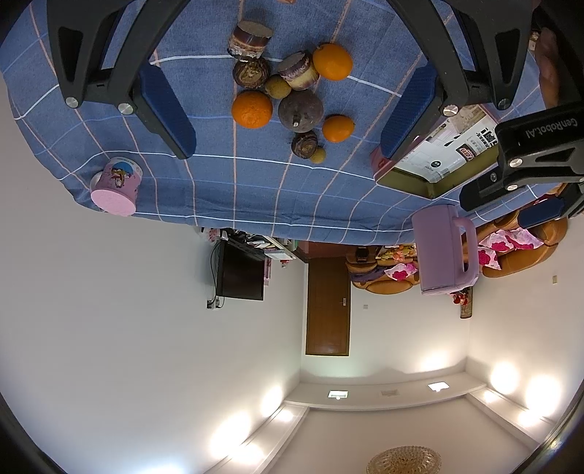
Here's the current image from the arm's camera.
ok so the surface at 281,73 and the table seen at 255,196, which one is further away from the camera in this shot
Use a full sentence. Given the surface at 281,73 and the table seen at 255,196, the farther one from the lens is the table seen at 255,196.
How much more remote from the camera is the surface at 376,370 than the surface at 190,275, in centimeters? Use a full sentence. The additional distance from the camera to the surface at 376,370, beyond the surface at 190,275, is 199 cm.
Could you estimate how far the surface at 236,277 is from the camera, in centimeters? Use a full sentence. From where the picture was taken, the surface at 236,277 is about 179 cm away.
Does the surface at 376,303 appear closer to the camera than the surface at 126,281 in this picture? no
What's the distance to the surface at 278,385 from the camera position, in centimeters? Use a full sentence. The picture puts the surface at 278,385 at a depth of 274 cm.
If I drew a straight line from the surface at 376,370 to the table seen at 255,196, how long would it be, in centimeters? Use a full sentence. The vector from the surface at 376,370 to the table seen at 255,196 has a length of 455 cm.
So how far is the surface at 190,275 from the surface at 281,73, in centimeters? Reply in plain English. Straight-line distance, the surface at 190,275 to the surface at 281,73: 154 cm.
